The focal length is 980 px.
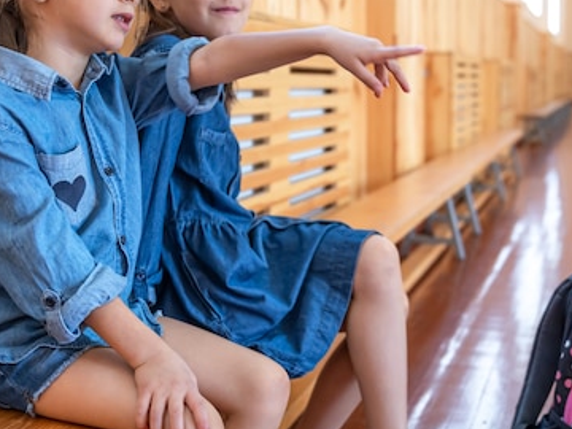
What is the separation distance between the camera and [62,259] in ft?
4.50

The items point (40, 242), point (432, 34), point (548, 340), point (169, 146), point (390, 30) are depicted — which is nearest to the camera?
point (40, 242)

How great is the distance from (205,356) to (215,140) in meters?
0.47

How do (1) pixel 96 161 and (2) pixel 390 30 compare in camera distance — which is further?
(2) pixel 390 30

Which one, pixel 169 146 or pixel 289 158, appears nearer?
pixel 169 146

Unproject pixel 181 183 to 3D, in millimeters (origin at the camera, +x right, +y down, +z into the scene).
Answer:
(-197, -59, 1874)

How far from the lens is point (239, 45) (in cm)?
157

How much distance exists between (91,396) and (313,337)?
1.64 feet

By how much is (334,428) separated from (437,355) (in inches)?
48.9

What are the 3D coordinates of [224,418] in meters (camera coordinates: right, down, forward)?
(-0.10, 0.33, 1.59)

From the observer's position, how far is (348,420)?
2.61 metres

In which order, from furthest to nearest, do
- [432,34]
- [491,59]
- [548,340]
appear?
[491,59] → [432,34] → [548,340]

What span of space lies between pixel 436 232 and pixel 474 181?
1.81 meters

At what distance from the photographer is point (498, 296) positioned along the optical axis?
13.2 feet

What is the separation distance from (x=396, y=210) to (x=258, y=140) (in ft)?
2.36

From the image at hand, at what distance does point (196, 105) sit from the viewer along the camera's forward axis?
1.64 m

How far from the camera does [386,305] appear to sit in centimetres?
183

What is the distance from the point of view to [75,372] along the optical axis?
143 centimetres

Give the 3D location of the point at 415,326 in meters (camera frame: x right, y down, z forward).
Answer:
(0.48, 0.41, 3.59)

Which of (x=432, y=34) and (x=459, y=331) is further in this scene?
(x=432, y=34)

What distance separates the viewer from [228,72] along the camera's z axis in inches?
62.9

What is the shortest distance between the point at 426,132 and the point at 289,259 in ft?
14.8

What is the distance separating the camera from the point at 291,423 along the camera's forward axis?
251 centimetres
